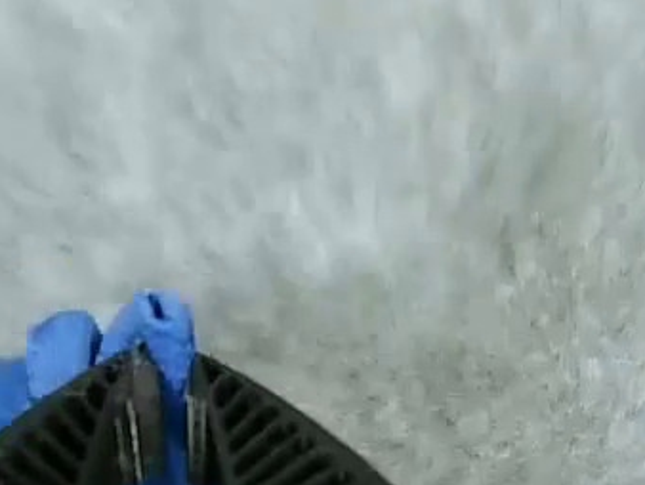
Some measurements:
<question>Tell me the distance from the camera to pixel (250, 253). [centimeters] No need to be exact. Digits only.</question>
<answer>19</answer>
<question>How far is pixel (83, 67) from me, looking through this camera? [centimeters] No need to be exact. Digits only.</question>
<answer>17</answer>
<question>Pixel (254, 356) vs pixel (31, 455): how much deeper into the scene is the first? [centimeters] No need to be exact. Digits only.</question>
<answer>10</answer>
<question>is pixel (208, 23) further away than 43 cm from cam</question>
<answer>No</answer>
<question>What's the z-distance of pixel (445, 438) from the camera? [centimeters] No need to be exact. Digits only.</question>
<answer>21</answer>
